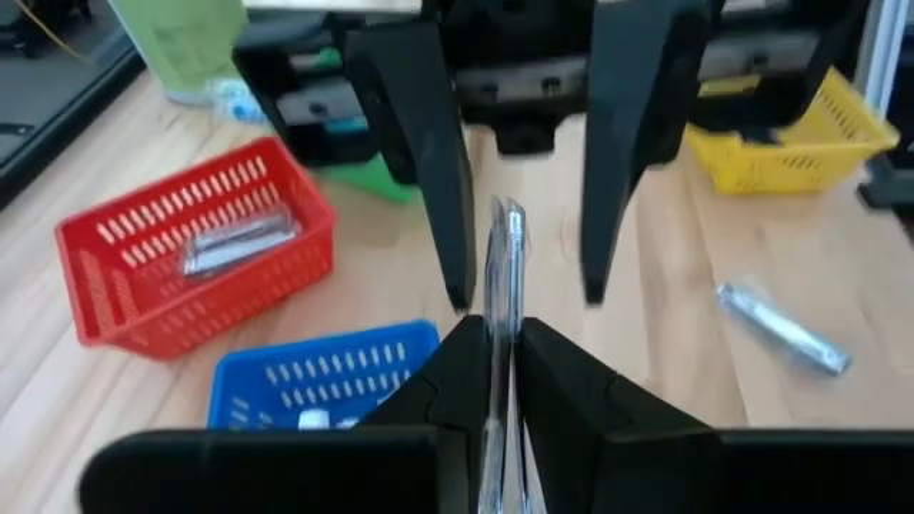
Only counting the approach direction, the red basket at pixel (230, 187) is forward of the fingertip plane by 24.9 cm.
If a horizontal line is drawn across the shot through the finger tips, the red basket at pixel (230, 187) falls above it.
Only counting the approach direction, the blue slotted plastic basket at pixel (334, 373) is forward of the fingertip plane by 12.2 cm.
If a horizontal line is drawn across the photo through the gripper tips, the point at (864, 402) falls below it.
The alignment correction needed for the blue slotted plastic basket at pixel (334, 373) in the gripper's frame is 8.0 cm to the left and 9.0 cm down.
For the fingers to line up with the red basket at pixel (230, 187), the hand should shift 18.5 cm to the left.
